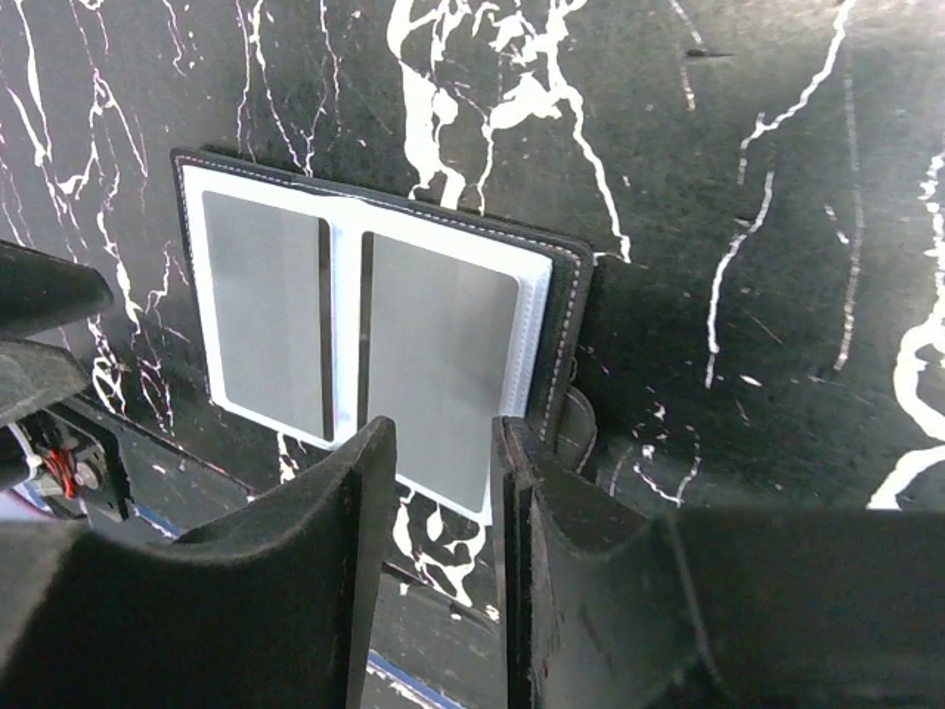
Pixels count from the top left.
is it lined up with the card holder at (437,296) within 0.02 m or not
Yes
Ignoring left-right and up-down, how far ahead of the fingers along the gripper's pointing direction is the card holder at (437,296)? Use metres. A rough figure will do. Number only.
0.04
